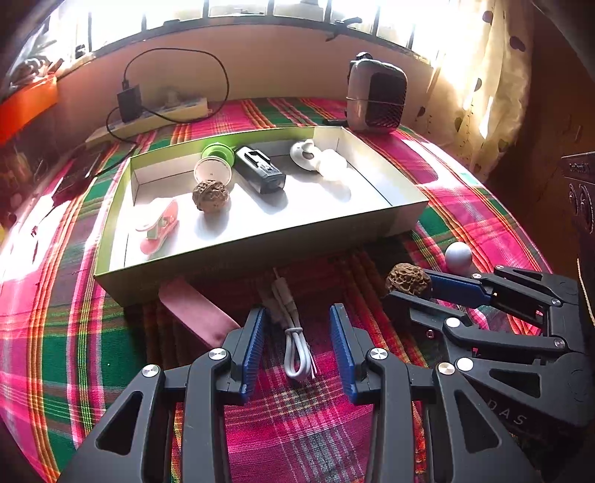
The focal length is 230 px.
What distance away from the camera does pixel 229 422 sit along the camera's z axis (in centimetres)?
8.8

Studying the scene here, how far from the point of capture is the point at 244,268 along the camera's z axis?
134mm

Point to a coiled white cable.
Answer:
[295, 349]

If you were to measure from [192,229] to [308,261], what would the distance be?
0.301 ft

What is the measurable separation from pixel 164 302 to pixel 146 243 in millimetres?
62

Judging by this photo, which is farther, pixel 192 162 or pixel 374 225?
pixel 192 162

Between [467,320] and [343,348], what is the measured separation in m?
0.066

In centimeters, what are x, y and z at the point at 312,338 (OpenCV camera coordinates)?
(0.8, 4.9, 12.3)

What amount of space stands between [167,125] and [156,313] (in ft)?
1.187

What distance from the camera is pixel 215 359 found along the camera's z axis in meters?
0.074

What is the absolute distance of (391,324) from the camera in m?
0.131

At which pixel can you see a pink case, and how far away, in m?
[196,316], 0.101 m

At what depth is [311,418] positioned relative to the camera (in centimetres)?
9.3

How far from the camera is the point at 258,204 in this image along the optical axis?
18.7cm

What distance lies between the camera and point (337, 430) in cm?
9.0

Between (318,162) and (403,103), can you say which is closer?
(318,162)

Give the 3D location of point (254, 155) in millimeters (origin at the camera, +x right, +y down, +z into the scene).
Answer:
(-42, -94, 204)

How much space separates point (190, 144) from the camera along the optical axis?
191 mm

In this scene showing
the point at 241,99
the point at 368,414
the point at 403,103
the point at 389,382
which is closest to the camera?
the point at 389,382
